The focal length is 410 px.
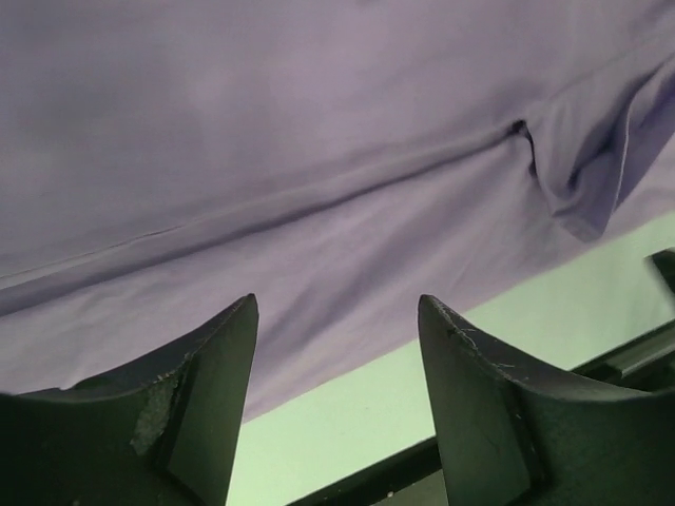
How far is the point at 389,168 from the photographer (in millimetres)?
210

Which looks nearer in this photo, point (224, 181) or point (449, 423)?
point (449, 423)

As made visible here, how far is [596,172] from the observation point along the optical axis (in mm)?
275

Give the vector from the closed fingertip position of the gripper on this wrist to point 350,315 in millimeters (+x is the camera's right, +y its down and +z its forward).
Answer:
(9, 17, 82)

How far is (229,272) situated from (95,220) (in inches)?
2.28

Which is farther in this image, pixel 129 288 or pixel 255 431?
pixel 255 431

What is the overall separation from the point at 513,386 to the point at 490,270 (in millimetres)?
221

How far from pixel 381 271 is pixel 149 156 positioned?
13.1 cm

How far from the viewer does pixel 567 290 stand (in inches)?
13.27

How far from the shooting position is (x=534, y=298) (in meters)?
0.317

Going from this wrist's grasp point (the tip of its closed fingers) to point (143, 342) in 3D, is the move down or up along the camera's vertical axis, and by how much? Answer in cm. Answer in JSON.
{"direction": "down", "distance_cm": 2.1}

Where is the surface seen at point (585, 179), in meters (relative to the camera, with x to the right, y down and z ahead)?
(0.170, -0.052, 0.276)

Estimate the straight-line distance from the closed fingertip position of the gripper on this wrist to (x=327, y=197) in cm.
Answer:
6.8

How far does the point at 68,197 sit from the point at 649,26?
35.4 centimetres

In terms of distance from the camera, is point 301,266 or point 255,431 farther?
point 255,431

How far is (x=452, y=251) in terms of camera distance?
25.3 cm

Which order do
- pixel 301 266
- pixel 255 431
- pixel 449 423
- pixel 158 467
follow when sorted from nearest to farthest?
1. pixel 158 467
2. pixel 449 423
3. pixel 301 266
4. pixel 255 431

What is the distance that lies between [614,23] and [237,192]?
0.256 meters

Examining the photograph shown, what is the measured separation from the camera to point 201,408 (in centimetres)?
9.0

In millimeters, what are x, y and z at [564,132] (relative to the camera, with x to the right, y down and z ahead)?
(147, -80, 262)

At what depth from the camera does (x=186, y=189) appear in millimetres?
170

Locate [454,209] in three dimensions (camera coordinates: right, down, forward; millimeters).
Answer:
(68, -27, 240)

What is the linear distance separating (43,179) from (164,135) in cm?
4.5

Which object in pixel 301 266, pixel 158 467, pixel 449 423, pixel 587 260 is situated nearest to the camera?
pixel 158 467

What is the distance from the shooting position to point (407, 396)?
0.936 feet

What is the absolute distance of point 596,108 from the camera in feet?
0.884

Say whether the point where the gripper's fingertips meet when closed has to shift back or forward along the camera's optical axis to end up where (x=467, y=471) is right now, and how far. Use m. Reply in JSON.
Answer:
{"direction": "back", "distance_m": 0.057}
